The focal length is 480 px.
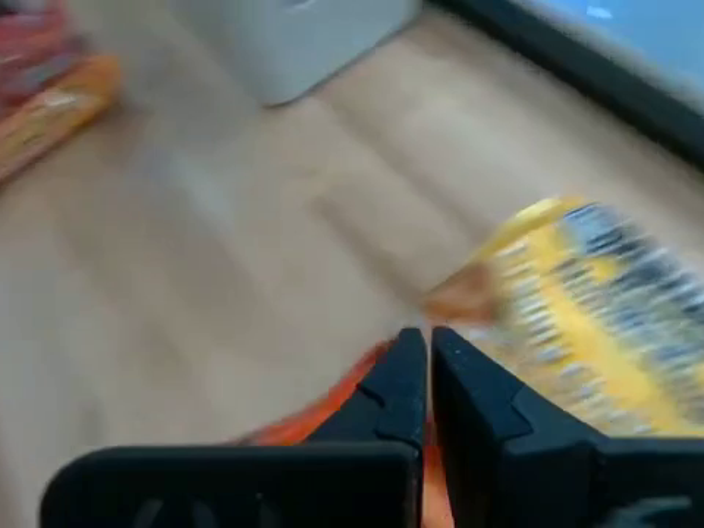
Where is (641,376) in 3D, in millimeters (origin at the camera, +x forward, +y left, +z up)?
(146, -93, -36)

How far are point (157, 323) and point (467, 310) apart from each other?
0.149 meters

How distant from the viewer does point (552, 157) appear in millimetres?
228

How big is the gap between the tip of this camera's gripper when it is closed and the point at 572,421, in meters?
0.048

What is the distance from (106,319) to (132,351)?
2.5 centimetres

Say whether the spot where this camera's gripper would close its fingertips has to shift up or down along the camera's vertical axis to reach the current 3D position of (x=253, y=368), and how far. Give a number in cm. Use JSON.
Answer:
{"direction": "down", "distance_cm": 2.8}

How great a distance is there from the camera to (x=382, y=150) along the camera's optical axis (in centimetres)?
25.2

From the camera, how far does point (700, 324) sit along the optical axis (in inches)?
5.91

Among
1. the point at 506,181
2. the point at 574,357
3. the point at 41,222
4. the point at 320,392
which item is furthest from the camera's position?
the point at 41,222

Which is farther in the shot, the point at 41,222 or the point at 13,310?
the point at 41,222

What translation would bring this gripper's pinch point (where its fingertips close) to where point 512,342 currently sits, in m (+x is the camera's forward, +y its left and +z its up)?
(0.051, -0.037, -0.008)

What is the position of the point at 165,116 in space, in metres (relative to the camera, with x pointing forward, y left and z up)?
(0.300, 0.114, 0.091)

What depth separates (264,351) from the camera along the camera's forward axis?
0.706 ft

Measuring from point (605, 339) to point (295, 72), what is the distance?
0.208m

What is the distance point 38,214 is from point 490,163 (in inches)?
10.04

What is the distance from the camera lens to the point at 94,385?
0.226 m

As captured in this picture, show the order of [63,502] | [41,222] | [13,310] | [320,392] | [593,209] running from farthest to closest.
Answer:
1. [41,222]
2. [13,310]
3. [320,392]
4. [593,209]
5. [63,502]

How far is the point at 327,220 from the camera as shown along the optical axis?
0.785ft

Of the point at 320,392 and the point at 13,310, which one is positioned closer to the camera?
the point at 320,392

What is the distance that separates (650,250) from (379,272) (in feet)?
0.363

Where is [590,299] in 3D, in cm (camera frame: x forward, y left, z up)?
(16.1, -8.3, -1.2)

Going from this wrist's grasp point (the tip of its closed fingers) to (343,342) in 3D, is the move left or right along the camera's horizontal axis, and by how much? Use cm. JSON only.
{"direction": "left", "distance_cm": 2.1}

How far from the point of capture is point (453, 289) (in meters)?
0.172

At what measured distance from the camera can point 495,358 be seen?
0.519ft

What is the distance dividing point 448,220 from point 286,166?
3.71 inches

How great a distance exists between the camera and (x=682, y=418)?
139mm

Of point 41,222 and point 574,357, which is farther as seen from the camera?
point 41,222
